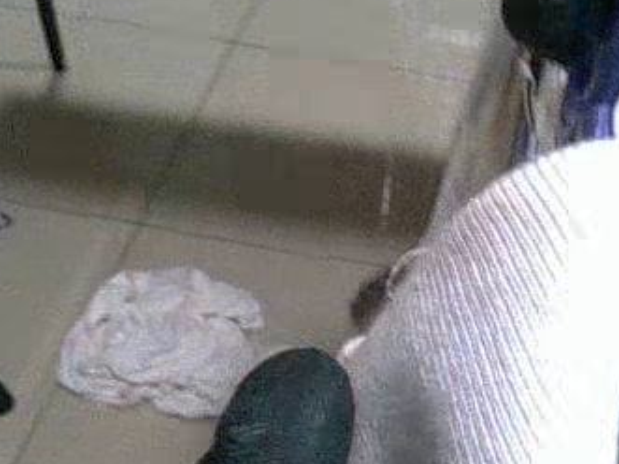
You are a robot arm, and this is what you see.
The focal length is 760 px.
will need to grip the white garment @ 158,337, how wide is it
Probably around 0.234m.
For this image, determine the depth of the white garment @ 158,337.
0.977m, roughly.
